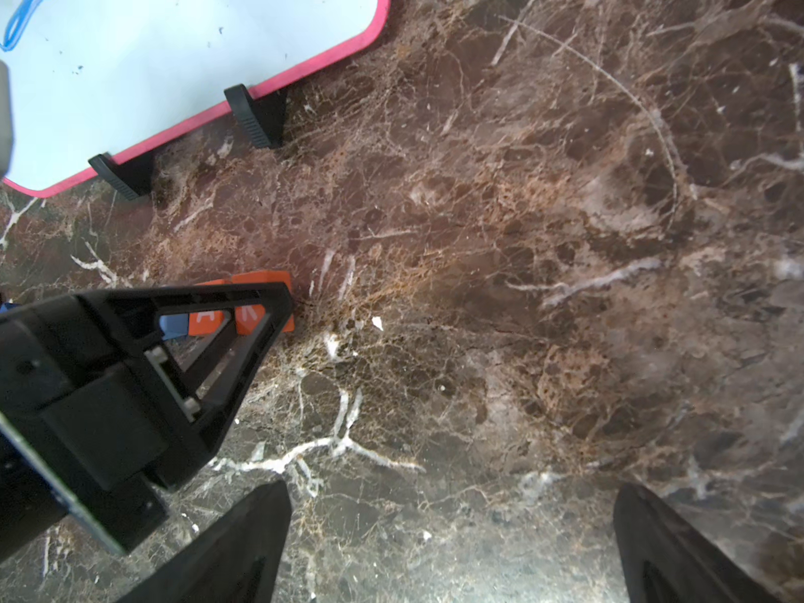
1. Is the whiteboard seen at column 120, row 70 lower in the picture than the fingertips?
No.
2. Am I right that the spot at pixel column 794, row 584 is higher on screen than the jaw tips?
No.
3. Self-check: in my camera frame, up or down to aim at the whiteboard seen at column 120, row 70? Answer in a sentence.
In image space, the end effector points at the whiteboard after moving up.
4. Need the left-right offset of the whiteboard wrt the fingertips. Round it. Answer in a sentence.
The side offset from the fingertips to the whiteboard works out to 20 cm left.
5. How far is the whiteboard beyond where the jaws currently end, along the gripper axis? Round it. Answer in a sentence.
The along-axis distance from the fingertips to the whiteboard works out to 17 cm.
